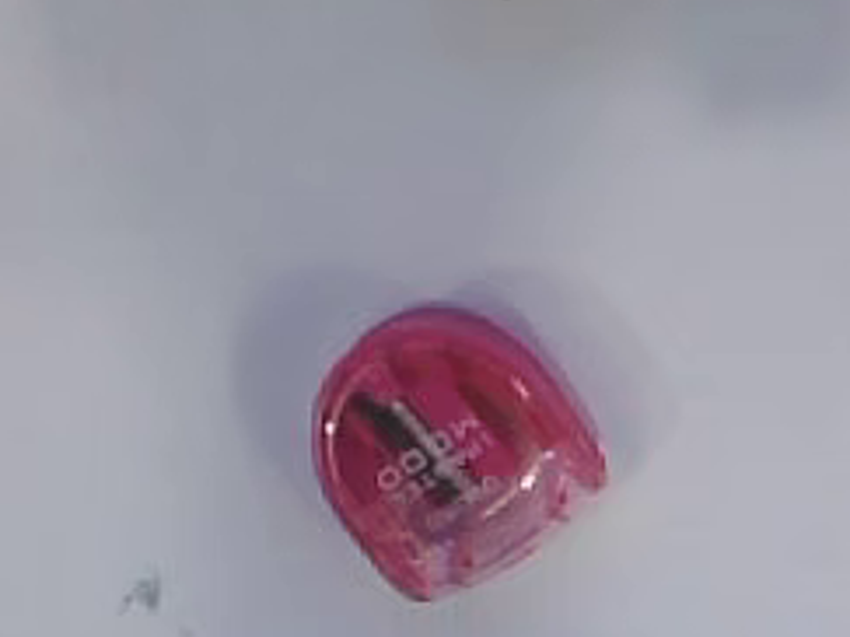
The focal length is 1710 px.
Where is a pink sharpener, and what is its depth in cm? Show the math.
Location: (452, 453)
Endpoints: (367, 338), (526, 551)
Apparent size = √((526 - 367)² + (551 - 338)²) = 266 px
True size ≈ 3.9 cm
Depth = focal length · true size / apparent size = 1710 · 3.9 / 266 = 25.1 cm
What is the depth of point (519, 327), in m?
0.260
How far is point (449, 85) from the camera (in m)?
0.251
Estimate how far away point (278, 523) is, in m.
0.271
